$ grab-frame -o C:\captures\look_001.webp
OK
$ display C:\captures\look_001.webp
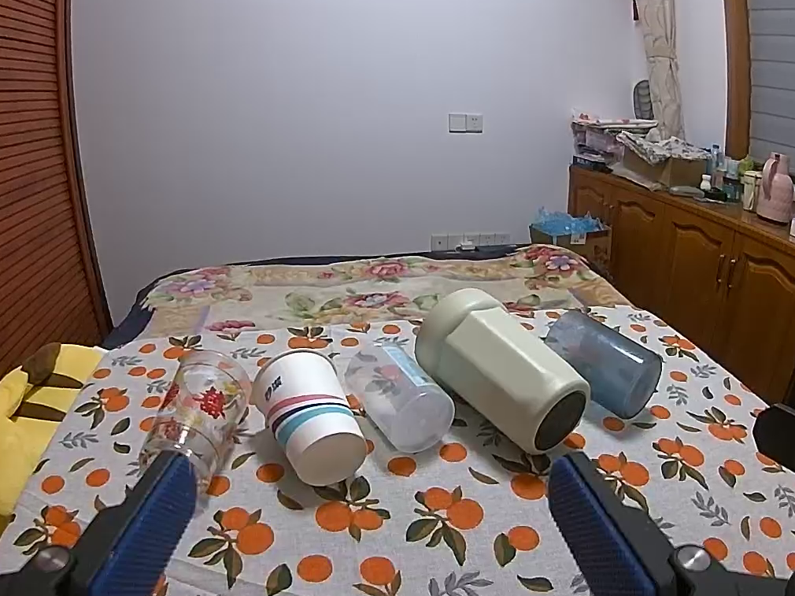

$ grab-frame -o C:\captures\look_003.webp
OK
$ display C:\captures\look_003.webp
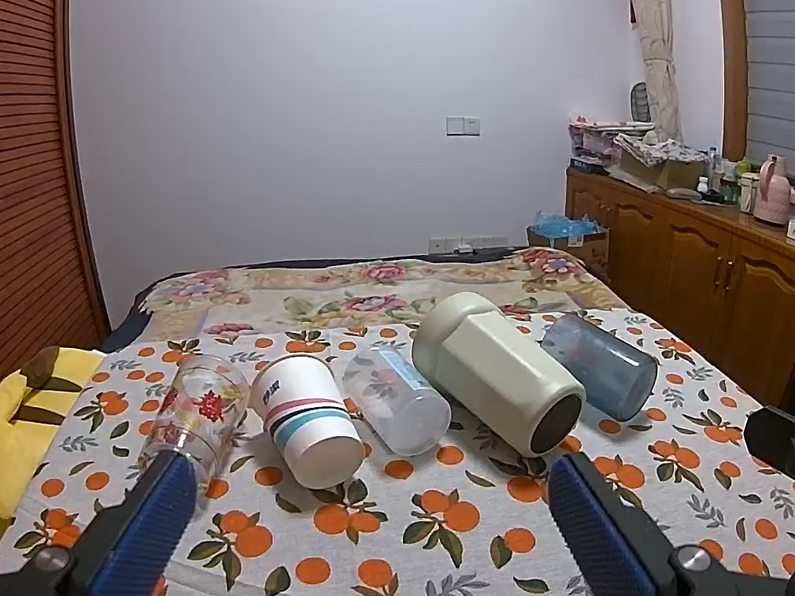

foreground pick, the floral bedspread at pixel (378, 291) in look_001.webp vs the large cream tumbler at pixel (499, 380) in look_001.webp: large cream tumbler
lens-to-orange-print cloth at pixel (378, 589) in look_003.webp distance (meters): 0.247
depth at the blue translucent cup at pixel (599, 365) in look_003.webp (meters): 0.377
